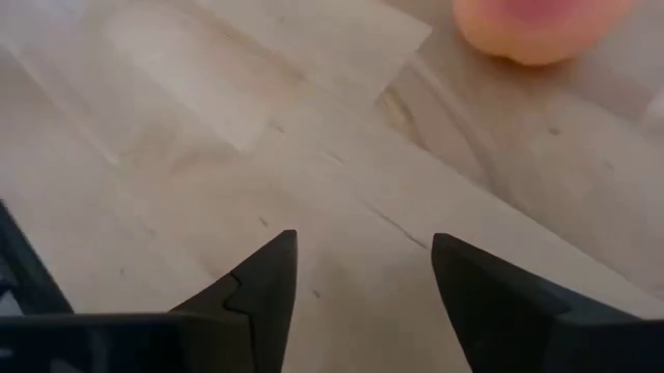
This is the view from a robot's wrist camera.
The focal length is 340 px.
**Question:** how far is the hand from the peach seen at (533,31) at the finger tips
**Answer:** 82 millimetres

